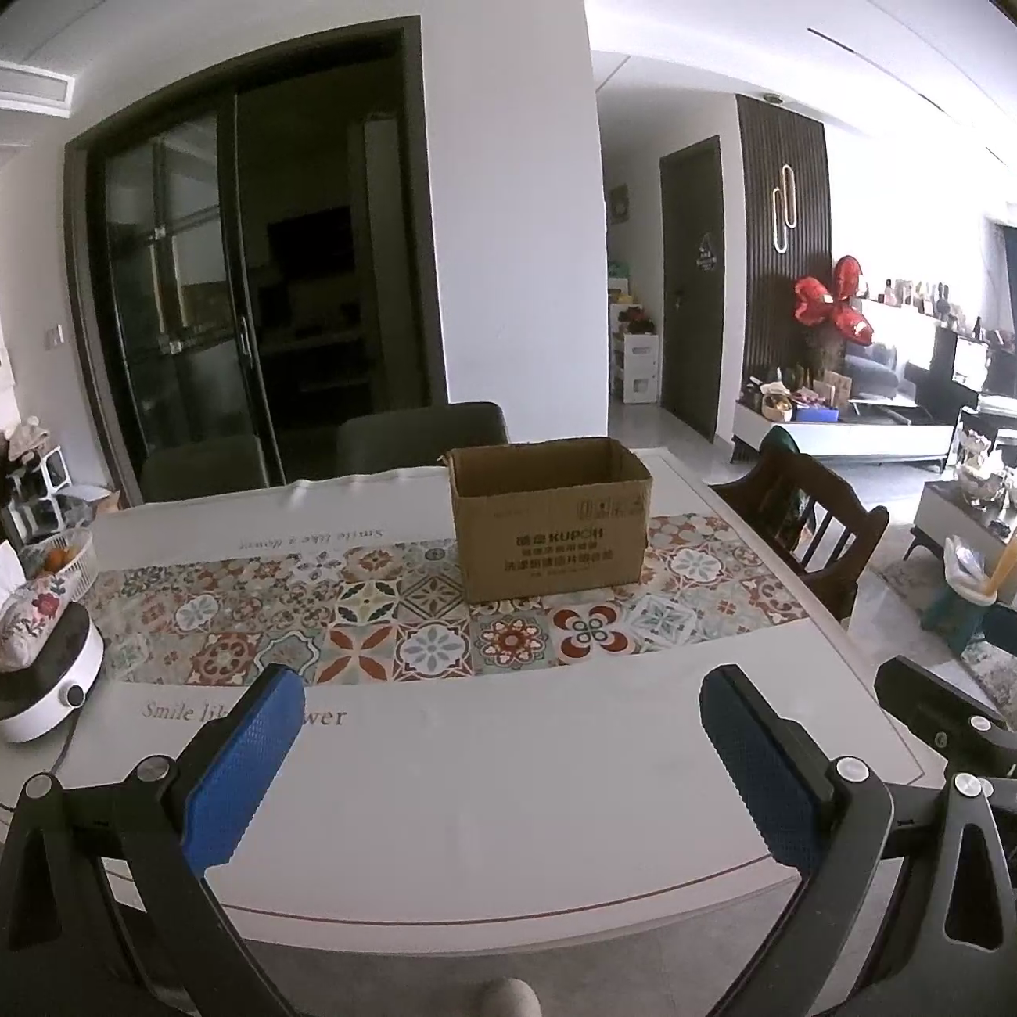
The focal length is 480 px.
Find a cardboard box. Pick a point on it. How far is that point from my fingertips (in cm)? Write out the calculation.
Where the fingertips would meet: pixel (501, 657), depth ≈ 13.1 cm
Cardboard box: pixel (553, 517), depth ≈ 53.4 cm
Forward = object depth - fingertip depth = 53.4 - 13.1 = 40.3 cm
Right of the fingertips ≈ 5.7 cm
Down from the fingertips ≈ -5.1 cm
Total distance = √(forward² + right² + down²) = √(40.3² + 5.7² + (-5.1)²) = 41.0 cm
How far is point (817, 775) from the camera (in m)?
0.064
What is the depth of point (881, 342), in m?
2.284
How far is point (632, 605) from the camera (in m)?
0.570
